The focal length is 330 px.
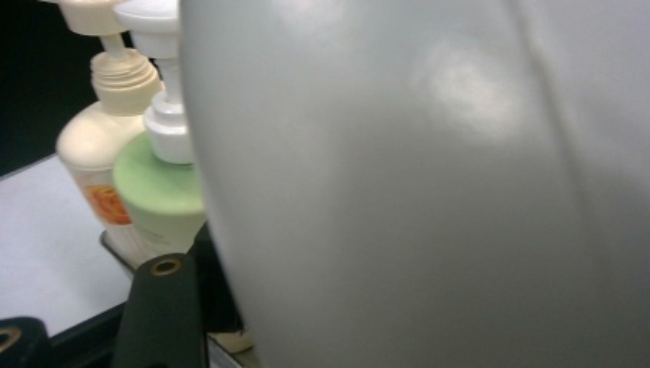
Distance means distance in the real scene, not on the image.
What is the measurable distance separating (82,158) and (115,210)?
39 millimetres

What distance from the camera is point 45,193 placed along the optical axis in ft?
1.26

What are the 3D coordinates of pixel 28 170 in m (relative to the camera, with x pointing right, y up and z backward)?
(-0.366, 0.016, -0.409)

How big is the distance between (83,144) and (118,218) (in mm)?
52

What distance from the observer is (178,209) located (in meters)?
0.15

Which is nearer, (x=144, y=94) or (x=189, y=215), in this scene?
(x=189, y=215)

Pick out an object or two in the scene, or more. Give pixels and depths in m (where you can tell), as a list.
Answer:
- cream pump bottle (94,154): 0.187 m
- white bottle (420,184)

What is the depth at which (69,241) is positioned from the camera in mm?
343

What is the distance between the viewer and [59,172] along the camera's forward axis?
410mm

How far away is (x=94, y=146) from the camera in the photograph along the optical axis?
18.8 centimetres

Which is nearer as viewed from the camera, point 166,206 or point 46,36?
point 166,206

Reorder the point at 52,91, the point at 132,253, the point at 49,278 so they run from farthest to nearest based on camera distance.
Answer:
the point at 52,91 > the point at 49,278 > the point at 132,253

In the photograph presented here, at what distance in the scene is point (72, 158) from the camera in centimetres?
18.8

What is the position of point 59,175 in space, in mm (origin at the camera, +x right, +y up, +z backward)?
(-326, 10, -406)

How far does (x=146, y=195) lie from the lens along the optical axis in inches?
6.19

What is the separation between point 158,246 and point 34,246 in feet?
0.89

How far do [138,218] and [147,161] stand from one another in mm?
30

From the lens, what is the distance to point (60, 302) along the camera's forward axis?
0.980 ft
